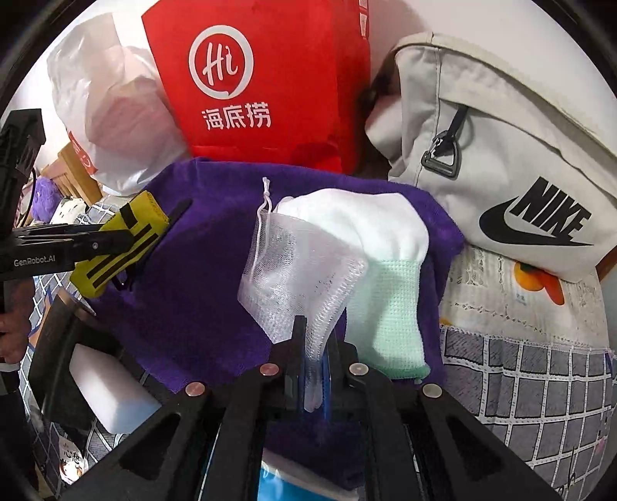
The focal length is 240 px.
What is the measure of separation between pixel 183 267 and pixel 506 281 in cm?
30.9

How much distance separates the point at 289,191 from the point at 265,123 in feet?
0.244

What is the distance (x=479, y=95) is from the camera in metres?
0.110

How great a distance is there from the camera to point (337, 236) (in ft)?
0.392

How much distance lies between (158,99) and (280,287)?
36.6 centimetres

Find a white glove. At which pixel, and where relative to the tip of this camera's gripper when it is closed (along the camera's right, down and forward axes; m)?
(366, 239), offset (0.025, -0.048, -0.015)

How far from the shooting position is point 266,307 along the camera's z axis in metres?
0.143

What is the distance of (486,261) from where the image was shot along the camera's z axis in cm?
18.5

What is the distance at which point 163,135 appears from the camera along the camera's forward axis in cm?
25.7

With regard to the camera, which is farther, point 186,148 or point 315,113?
point 186,148

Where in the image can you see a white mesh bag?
[297, 270]

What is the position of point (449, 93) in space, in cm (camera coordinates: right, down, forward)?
(10.4, -12.9, 12.5)

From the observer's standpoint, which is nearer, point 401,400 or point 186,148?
point 401,400

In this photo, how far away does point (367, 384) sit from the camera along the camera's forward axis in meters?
0.068

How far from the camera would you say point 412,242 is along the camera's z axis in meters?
0.109

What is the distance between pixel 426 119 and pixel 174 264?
0.876 ft

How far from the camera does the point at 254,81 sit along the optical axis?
0.537 ft

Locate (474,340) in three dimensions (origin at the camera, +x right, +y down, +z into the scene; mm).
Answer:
(121, 59, 142)

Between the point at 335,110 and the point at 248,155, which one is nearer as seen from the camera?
the point at 335,110

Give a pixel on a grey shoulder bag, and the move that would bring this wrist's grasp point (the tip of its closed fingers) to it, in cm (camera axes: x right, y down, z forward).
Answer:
(501, 154), offset (14.2, -11.8, -0.5)
